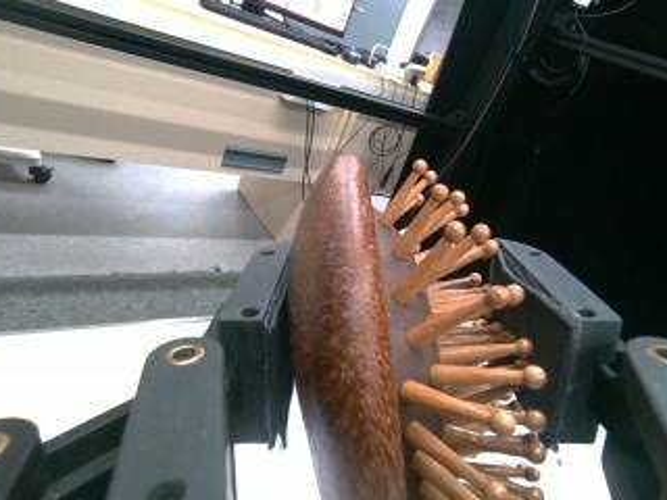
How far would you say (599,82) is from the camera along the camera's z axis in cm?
117.1

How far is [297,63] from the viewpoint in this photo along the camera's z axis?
4.168 feet

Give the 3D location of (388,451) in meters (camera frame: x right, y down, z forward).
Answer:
(0.008, 0.029, 0.066)

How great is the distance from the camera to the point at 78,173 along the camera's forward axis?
1.734 metres

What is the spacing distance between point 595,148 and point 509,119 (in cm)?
24.5

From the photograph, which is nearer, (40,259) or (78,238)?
(40,259)

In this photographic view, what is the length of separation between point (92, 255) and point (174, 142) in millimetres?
430

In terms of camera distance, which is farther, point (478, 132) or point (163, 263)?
point (163, 263)

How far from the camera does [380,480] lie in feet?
0.214

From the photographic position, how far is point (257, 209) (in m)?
1.964

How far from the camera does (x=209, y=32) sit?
1.125m

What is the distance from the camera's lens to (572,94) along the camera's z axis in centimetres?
123.6

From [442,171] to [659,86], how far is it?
559 mm

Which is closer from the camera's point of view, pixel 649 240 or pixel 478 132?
pixel 649 240

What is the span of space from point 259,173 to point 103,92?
49.8 cm

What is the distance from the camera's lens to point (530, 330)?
0.290 ft

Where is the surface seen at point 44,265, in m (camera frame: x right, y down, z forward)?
(-0.792, 0.043, 1.263)

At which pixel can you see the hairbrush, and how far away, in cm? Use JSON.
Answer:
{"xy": [355, 344], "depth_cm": 7.1}
